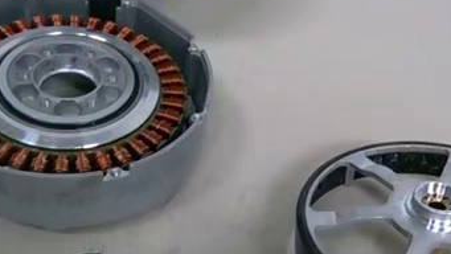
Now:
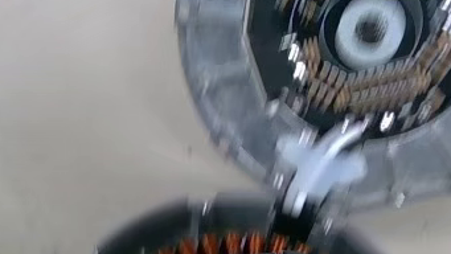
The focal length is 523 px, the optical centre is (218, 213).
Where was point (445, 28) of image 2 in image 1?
out of view
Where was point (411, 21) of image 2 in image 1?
out of view
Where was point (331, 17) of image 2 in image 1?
out of view
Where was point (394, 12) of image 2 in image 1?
out of view
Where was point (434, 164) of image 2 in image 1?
out of view
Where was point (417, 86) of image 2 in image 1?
out of view
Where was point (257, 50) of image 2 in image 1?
out of view
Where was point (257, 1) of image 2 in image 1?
out of view
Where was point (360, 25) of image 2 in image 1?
out of view
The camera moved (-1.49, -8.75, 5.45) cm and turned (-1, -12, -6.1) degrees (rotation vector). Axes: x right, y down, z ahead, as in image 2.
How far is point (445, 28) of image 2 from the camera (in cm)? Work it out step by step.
Match in image 1: out of view, so can't triangulate
Depth ≈ 12.5 cm
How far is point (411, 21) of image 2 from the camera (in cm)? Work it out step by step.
Match in image 1: out of view, so can't triangulate
Depth ≈ 12.6 cm
